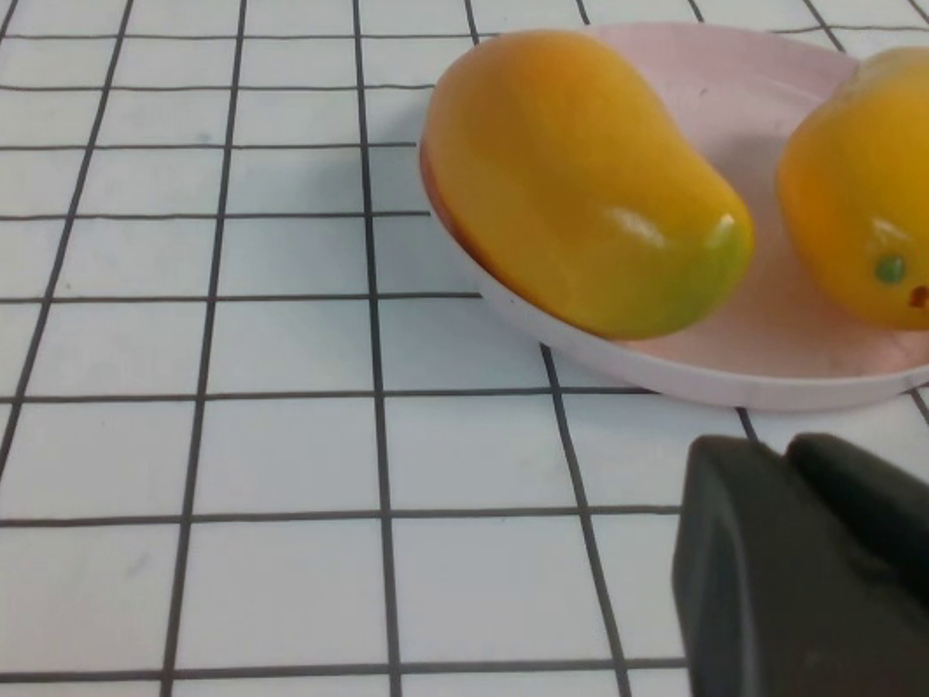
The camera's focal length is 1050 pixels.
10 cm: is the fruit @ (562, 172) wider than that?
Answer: no
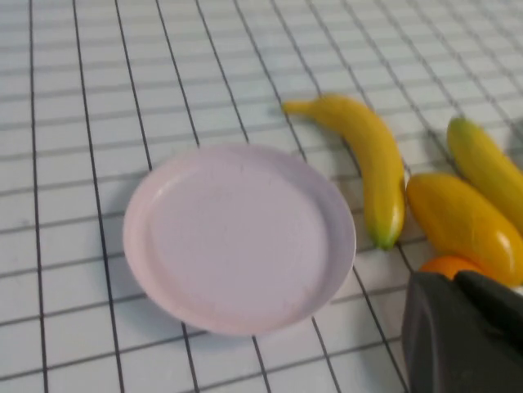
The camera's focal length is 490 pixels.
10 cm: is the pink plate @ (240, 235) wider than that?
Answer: yes
